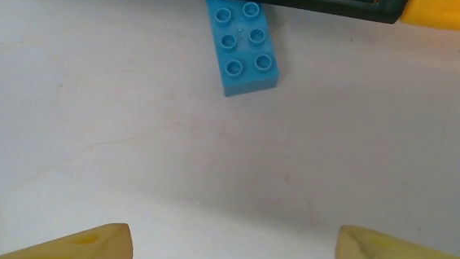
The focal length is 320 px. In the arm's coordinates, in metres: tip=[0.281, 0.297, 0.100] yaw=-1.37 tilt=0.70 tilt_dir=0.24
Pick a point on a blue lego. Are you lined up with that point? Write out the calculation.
Blue lego: pixel (242, 57)
Spot straight below the gripper: (240, 222)
Offset right in the image ≈ 0.002 m
Offset up in the image ≈ 0.089 m
Image right, in the arm's axes = (cos(yaw), sin(yaw)) = (cos(-1.37), sin(-1.37)) = (0.199, -0.980)
Image up, in the arm's axes = (-sin(yaw), cos(yaw)) = (0.980, 0.199)
Move = offset right × image right + offset up × image up = 0.002 × (0.199, -0.980) + 0.089 × (0.980, 0.199) = (0.088, 0.016) m
New position = tip + move = (0.281, 0.297) + (0.088, 0.016) = (0.369, 0.313) m
Distance to move = √(0.088² + 0.016²) = 0.089 m
Lined up (within 0.02 m)? 0.089 ≥ 0.02, so no
